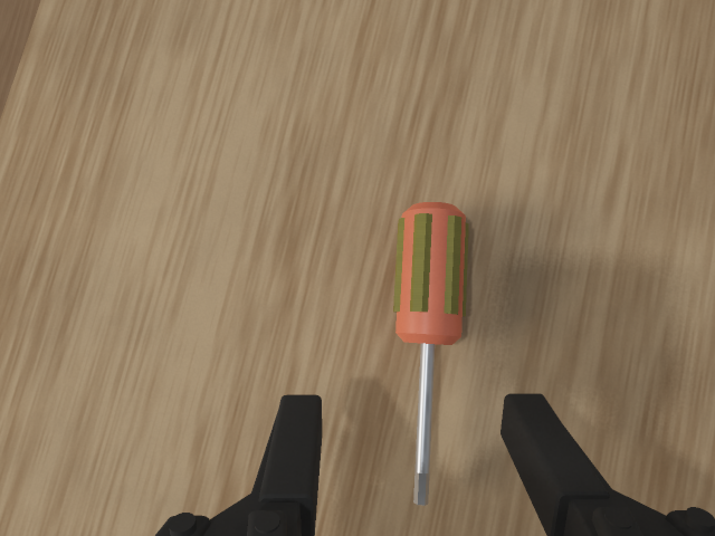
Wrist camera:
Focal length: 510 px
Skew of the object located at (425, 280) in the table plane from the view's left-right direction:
86°
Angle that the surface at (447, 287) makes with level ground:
4°
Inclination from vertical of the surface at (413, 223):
38°
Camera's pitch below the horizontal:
81°
